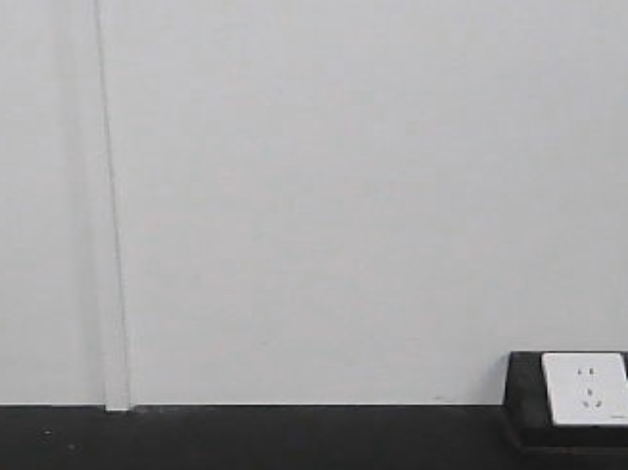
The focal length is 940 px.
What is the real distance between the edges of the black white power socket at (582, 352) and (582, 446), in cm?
10.4
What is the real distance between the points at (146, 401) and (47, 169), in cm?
28.0
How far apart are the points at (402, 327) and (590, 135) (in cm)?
27.4
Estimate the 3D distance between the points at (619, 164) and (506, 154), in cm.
12.1
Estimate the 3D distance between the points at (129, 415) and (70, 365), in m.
0.086
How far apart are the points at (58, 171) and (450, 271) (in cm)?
41.9
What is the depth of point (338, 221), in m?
0.980
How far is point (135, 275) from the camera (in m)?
1.005
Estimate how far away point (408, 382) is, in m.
1.057
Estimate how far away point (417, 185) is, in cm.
95.9
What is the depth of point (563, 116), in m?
0.939
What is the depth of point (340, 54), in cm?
90.9
